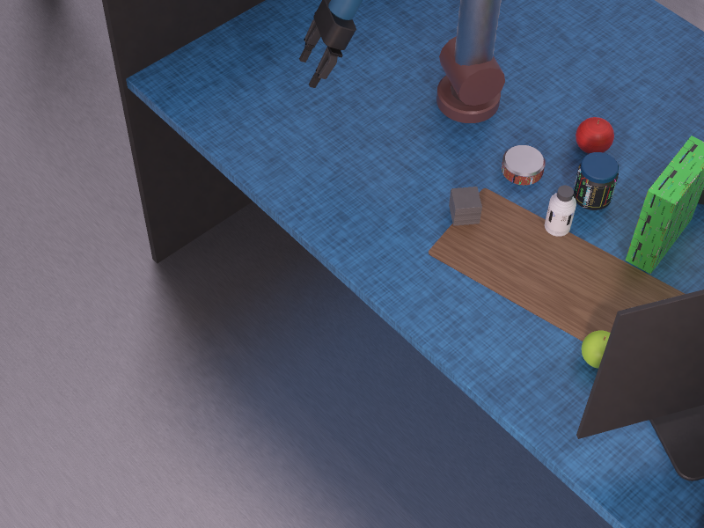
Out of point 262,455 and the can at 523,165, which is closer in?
The can at 523,165.
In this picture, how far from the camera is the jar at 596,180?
Approximately 2.28 metres.
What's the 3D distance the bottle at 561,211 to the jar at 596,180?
Approximately 0.10 metres.
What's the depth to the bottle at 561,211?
Approximately 2.25 metres.
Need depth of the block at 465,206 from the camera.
Approximately 2.28 metres.
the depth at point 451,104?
Approximately 2.47 metres.
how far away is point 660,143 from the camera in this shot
Approximately 2.46 metres.
